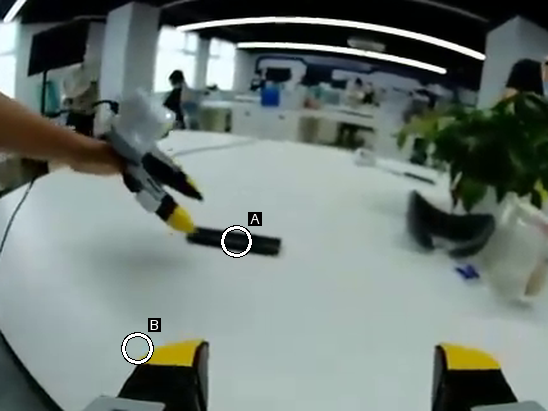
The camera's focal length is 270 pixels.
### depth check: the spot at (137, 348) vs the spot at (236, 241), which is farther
The spot at (236, 241).

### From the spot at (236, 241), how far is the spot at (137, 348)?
22.0 centimeters.

